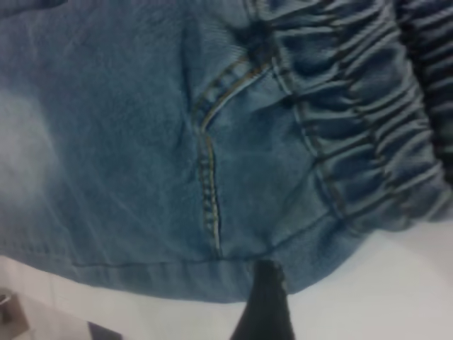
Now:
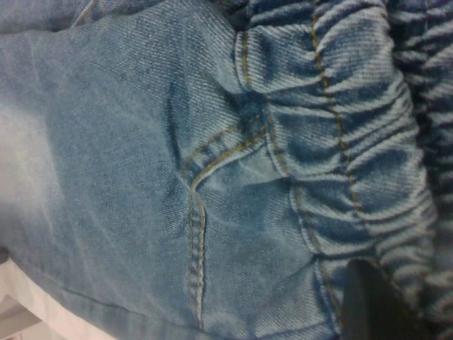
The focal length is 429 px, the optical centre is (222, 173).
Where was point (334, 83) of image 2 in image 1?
[328, 1]
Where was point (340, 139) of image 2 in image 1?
[339, 48]
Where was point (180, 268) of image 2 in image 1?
[194, 207]
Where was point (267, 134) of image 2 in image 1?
[272, 58]
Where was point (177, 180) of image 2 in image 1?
[184, 128]
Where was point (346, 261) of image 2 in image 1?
[345, 153]
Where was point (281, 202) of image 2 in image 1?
[286, 118]
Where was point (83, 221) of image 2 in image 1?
[90, 189]
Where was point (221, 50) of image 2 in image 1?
out of view
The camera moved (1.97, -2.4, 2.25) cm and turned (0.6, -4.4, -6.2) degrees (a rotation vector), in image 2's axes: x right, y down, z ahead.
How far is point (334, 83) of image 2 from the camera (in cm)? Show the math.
Match in image 1: (328, 1)
Lens distortion: small
With the camera's turn undone = (328, 1) rotated by (-0.6, 4.4, 6.2) degrees = (381, 17)
Parallax in y = 17 - 83 = -66 px
Pixels from centre = 17 - 173 = -156 px
Depth = (focal length × move down - pixels from centre × move ahead) / parallax = (429 × (-2.4) - (-156) × 2.25) / (-66) = (-1029.6 - (-351)) / (-66) = -678.6 / (-66) = 10.3 cm
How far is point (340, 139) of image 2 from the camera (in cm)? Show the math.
Match in image 1: (339, 48)
Lens distortion: small
With the camera's turn undone = (339, 48) rotated by (-0.6, 4.4, 6.2) degrees = (388, 65)
Parallax in y = 65 - 139 = -74 px
Pixels from centre = 65 - 173 = -108 px
Depth = (focal length × move down - pixels from centre × move ahead) / parallax = (429 × (-2.4) - (-108) × 2.25) / (-74) = (-1029.6 - (-243)) / (-74) = -786.6 / (-74) = 10.6 cm
